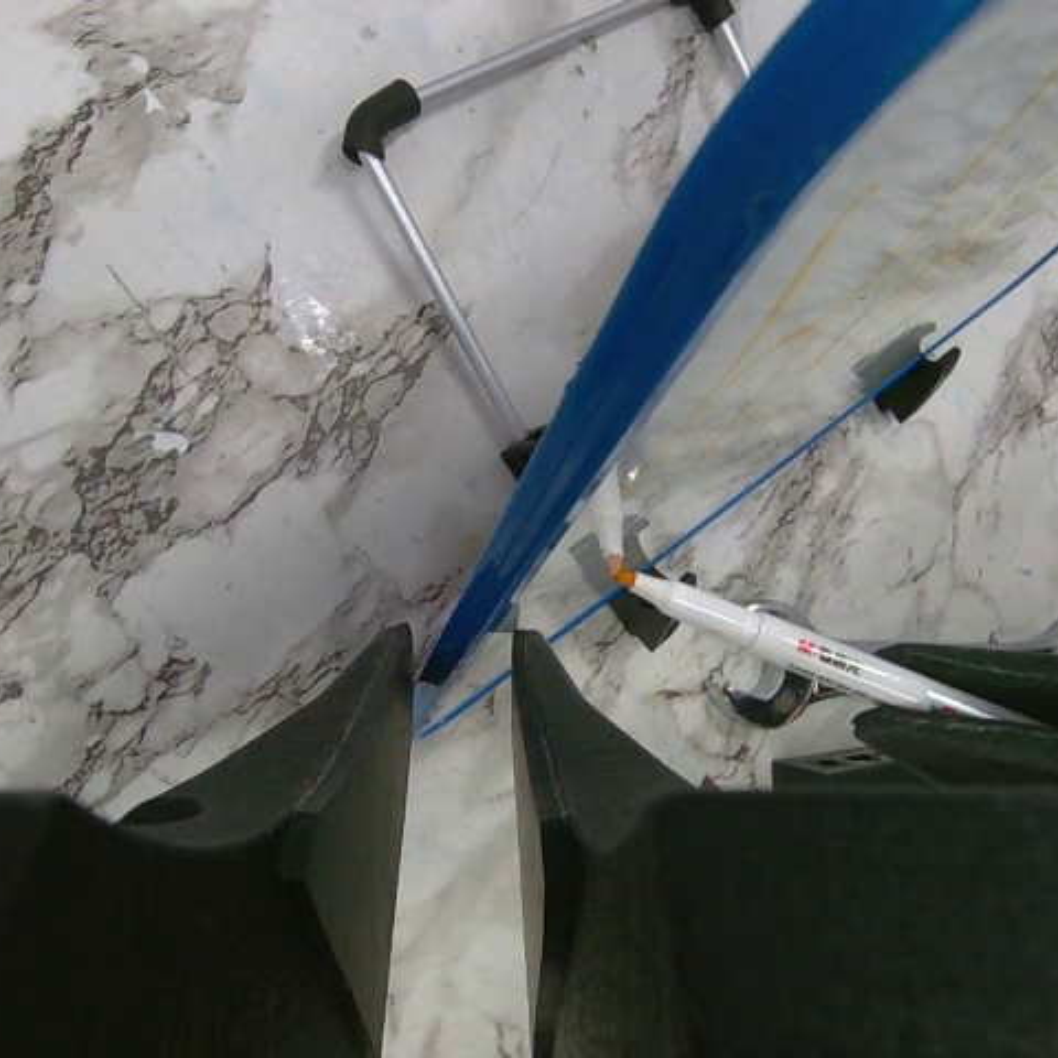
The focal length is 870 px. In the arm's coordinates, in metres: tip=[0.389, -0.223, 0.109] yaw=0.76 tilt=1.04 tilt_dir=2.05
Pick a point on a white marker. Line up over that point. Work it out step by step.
White marker: at (774, 640)
Where the gripper would land: (332, 644)
Gap right in the image: about 0.078 m
Gap up in the image: about 0.001 m
Image right, in the arm's axes = (cos(yaw), sin(yaw)) = (cos(0.76), sin(0.76)) = (0.725, 0.689)
Image up, in the arm's axes = (-sin(yaw), cos(yaw)) = (-0.689, 0.725)
Move = gap right * image right + gap up * image up = 0.078 * (0.725, 0.689) + 0.001 * (-0.689, 0.725) = (0.056, 0.054) m
Target = tip + move = (0.389, -0.223) + (0.056, 0.054) = (0.445, -0.169) m
Length of the move = sqrt(0.056^2 + 0.054^2) = 0.078 m
Lined up before the move (within 0.02 m)? 0.078 >= 0.02, so no
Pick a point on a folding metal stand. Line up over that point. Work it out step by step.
Folding metal stand: at (397, 104)
Where the gripper would land: (332, 644)
Gap right in the image: about 0.011 m
Gap up in the image: about 0.148 m
Image right, in the arm's axes = (cos(yaw), sin(yaw)) = (cos(0.76), sin(0.76)) = (0.725, 0.689)
Image up, in the arm's axes = (-sin(yaw), cos(yaw)) = (-0.689, 0.725)
Move = gap right * image right + gap up * image up = 0.011 * (0.725, 0.689) + 0.148 * (-0.689, 0.725) = (-0.094, 0.115) m
Target = tip + move = (0.389, -0.223) + (-0.094, 0.115) = (0.295, -0.108) m
Length of the move = sqrt((-0.094)^2 + 0.115^2) = 0.149 m
Lined up before the move (within 0.02 m)? 0.149 >= 0.02, so no
